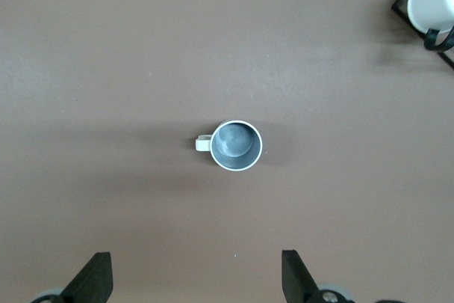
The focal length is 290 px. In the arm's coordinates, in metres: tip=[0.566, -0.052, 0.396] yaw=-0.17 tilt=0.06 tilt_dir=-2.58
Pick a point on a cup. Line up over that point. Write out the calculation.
Cup: at (234, 145)
Where the gripper would land: (218, 154)
Offset right in the picture ~ 0.029 m
Offset up in the picture ~ 0.005 m
Picture right, in the arm's axes = (cos(yaw), sin(yaw)) = (cos(-0.17), sin(-0.17)) = (0.986, -0.169)
Picture up, in the arm's axes = (-sin(yaw), cos(yaw)) = (0.169, 0.986)
Move = offset right * picture right + offset up * picture up = 0.029 * (0.986, -0.169) + 0.005 * (0.169, 0.986) = (0.029, 0.000) m
New position = tip + move = (0.566, -0.052) + (0.029, 0.000) = (0.595, -0.052) m
Distance to move = sqrt(0.029**2 + 0.000**2) = 0.029 m
Already lined up (within 0.02 m)? 0.029 >= 0.02, so no
